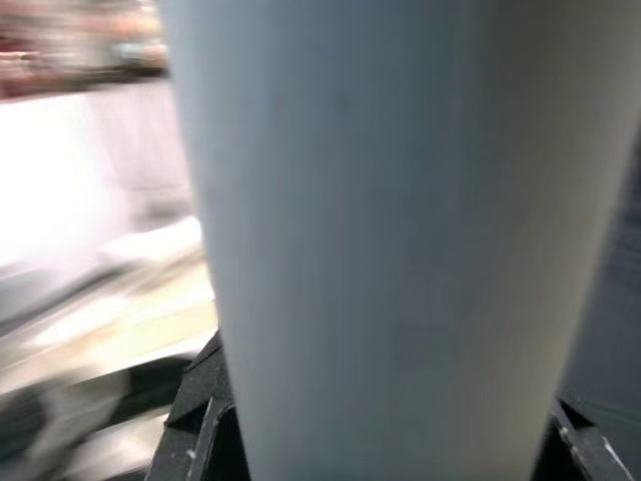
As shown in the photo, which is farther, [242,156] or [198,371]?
[198,371]

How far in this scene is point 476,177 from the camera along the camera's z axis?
1.74 inches

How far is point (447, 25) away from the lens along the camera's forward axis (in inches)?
1.53

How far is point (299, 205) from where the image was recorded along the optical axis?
0.156 ft

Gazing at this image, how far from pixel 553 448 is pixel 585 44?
0.193ft

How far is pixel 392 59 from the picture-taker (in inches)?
1.61

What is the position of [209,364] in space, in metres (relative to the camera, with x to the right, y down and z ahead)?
(-0.020, 0.022, 0.072)

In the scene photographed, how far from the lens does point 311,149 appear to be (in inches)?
1.76

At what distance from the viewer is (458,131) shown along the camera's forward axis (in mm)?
43

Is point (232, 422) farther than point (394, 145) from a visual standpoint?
Yes

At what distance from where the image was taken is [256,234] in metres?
0.05

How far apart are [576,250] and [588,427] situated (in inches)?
1.29

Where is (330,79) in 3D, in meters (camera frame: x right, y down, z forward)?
(0.001, -0.016, 0.042)

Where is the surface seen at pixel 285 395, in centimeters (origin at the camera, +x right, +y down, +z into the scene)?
(-0.5, 2.3, 6.1)

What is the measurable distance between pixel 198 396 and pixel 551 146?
0.201 ft

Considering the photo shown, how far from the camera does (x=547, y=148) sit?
4.4 centimetres

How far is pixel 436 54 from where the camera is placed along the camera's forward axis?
4.0 centimetres
